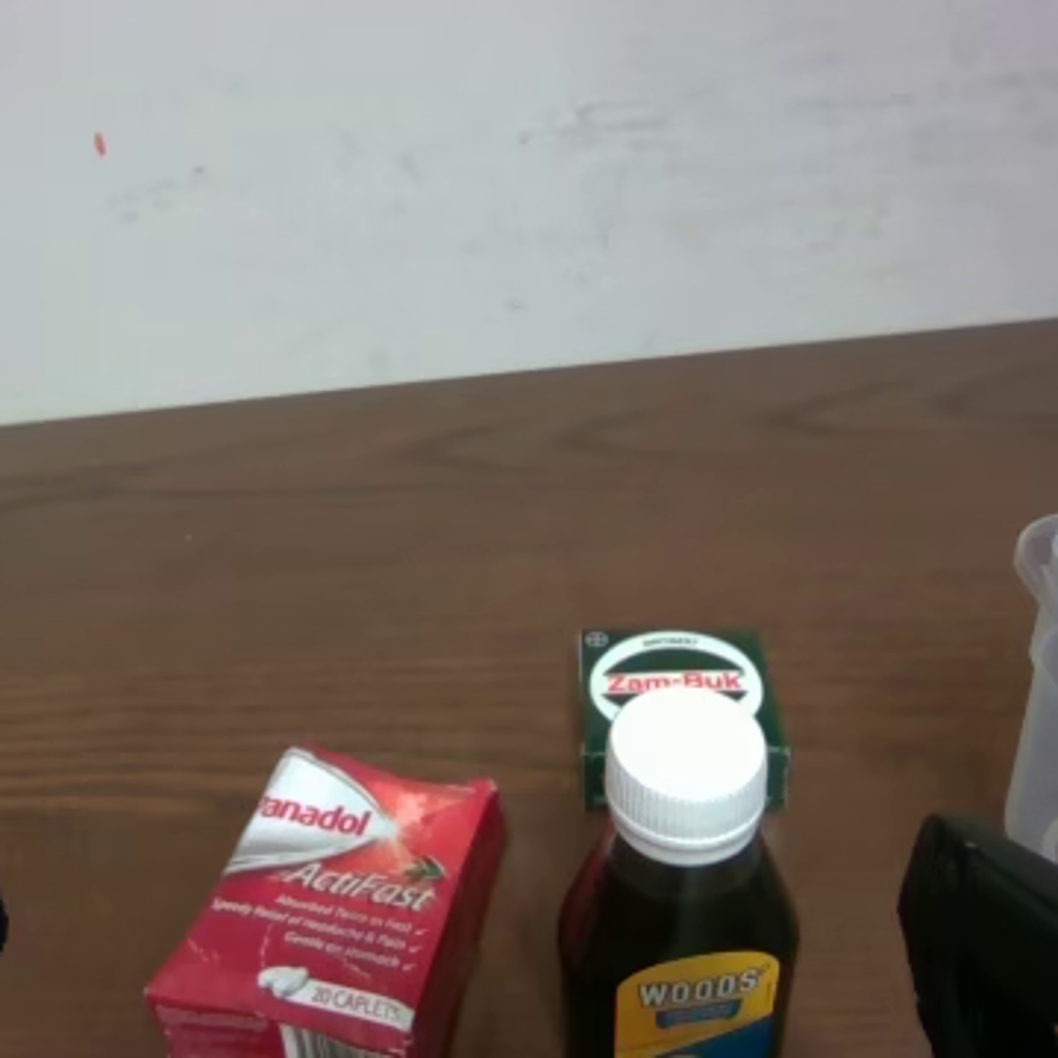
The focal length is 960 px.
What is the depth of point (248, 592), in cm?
44.3
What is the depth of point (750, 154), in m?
0.54
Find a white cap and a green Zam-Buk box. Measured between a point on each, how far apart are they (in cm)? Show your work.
White cap: pixel (686, 765), depth ≈ 17.8 cm
Green Zam-Buk box: pixel (633, 659), depth ≈ 33.0 cm
Gap in the image plane ≈ 2.3 cm
Depth gap = 33.0 − 17.8 = 15.2 cm
Total distance = √(gap in the image plane² + depth gap²) = √(2.3² + 15.2²) = 15.4 cm
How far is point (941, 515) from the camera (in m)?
0.43
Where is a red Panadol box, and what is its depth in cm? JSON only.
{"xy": [318, 968], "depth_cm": 23.5}
